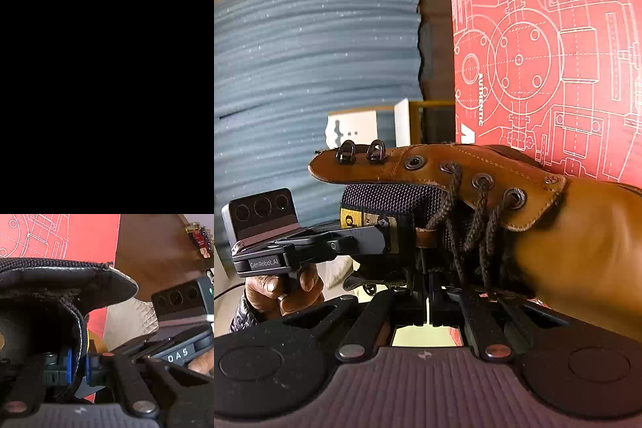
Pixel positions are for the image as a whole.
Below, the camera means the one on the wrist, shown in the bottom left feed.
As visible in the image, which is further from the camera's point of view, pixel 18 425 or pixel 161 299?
pixel 161 299

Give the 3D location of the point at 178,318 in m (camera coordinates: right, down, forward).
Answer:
(0.090, -0.001, 0.265)

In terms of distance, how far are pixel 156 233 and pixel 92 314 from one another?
1.97 metres

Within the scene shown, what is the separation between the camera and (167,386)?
76 mm

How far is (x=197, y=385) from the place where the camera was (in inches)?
3.02

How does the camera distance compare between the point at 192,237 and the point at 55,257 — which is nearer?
the point at 55,257

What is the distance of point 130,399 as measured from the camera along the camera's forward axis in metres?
0.07

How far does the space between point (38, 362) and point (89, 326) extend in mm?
295

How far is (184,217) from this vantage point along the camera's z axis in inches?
107.25

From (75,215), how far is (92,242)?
6.2 cm

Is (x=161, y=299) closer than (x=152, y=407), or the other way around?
(x=152, y=407)

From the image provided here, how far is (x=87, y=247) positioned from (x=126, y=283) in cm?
26.1

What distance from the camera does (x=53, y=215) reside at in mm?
321

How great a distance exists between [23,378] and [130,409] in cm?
4.2

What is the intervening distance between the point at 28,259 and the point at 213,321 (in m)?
0.21

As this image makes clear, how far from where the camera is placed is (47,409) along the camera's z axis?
6.1cm

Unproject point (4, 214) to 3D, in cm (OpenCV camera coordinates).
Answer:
(-14.2, -14.6, 25.2)

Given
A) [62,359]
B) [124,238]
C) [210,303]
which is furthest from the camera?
[124,238]

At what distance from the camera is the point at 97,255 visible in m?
0.41

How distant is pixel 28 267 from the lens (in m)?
0.12

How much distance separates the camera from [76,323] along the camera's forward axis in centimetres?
13.5

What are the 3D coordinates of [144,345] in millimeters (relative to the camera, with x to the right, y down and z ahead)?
(44, 29, 252)

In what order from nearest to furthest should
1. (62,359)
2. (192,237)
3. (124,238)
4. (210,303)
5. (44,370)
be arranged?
(44,370) → (62,359) → (210,303) → (124,238) → (192,237)
